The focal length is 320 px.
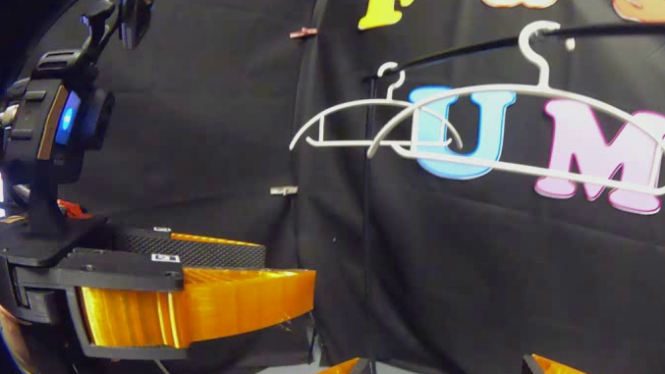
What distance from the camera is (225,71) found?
37.17 inches

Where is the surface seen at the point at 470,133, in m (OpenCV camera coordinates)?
(0.334, -0.158, 0.722)

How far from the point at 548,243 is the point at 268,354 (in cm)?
121.5

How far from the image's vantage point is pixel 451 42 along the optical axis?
74.2cm

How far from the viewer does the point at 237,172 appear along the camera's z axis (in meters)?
1.00

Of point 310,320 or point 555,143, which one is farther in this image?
point 310,320

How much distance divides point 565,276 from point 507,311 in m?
0.21

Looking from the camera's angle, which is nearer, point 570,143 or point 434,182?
point 570,143

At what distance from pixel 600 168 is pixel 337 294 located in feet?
3.26

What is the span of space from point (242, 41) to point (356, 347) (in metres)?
1.37

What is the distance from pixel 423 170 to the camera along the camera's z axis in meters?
0.83

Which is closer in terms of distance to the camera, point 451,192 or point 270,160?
point 451,192

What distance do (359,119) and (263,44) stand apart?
50.1 centimetres

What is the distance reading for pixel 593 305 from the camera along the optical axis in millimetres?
527

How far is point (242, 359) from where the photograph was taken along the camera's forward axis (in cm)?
112.6

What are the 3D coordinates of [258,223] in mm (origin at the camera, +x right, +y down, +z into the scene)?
(-258, 130, 1055)

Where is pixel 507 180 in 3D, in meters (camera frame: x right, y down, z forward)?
(0.422, -0.027, 0.682)

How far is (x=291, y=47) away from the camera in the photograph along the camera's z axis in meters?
1.08

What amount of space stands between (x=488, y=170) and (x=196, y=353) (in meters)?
1.30

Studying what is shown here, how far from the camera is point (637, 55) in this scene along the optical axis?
41.7 cm

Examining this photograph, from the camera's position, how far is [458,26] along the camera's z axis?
72.4cm
